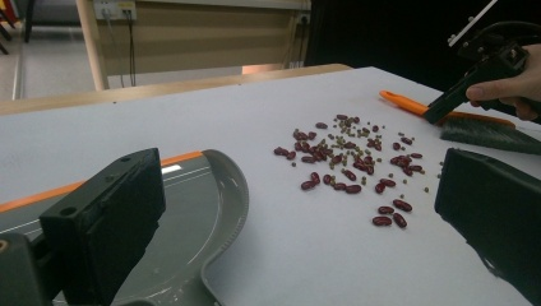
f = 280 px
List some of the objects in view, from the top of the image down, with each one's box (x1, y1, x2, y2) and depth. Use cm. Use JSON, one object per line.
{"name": "red kidney bean", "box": [301, 181, 316, 190], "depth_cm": 26.5}
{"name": "red kidney bean", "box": [346, 185, 362, 194], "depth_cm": 26.6}
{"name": "red kidney bean", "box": [393, 199, 412, 212], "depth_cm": 25.6}
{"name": "red kidney bean", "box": [378, 207, 394, 214], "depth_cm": 24.6}
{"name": "red kidney bean", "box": [393, 213, 407, 228], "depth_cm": 23.9}
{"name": "red kidney bean", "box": [373, 215, 392, 227], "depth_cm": 23.4}

